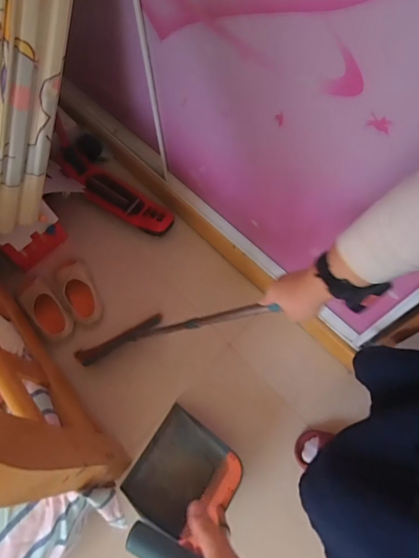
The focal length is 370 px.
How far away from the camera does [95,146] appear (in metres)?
1.59

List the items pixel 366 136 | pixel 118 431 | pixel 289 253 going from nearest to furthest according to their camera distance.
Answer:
pixel 366 136 < pixel 289 253 < pixel 118 431

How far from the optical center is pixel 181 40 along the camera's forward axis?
74.8cm

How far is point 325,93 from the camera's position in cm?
56.7

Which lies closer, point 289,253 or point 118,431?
point 289,253

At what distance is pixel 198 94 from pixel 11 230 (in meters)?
0.68

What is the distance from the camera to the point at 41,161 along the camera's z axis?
985mm

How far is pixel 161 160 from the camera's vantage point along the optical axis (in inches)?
52.65

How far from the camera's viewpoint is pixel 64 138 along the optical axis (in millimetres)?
1343

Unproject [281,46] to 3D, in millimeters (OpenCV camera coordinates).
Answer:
(121, -386, 545)

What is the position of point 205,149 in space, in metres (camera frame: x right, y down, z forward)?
(-0.011, -0.387, 1.029)

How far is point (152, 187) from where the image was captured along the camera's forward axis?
4.860ft

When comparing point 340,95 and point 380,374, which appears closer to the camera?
point 340,95

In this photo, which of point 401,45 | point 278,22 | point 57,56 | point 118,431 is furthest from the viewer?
point 118,431

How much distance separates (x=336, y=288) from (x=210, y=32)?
1.820 ft

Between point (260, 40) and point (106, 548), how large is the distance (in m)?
1.28

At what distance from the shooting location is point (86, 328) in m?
1.28

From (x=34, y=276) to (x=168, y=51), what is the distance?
0.89 metres

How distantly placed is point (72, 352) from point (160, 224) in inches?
20.05

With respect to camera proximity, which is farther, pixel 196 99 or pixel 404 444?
pixel 196 99

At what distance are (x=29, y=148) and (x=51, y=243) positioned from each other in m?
0.45

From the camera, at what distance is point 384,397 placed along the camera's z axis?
2.569 feet

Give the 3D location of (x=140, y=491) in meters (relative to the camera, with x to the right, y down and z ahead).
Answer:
(-0.178, 0.527, 1.112)
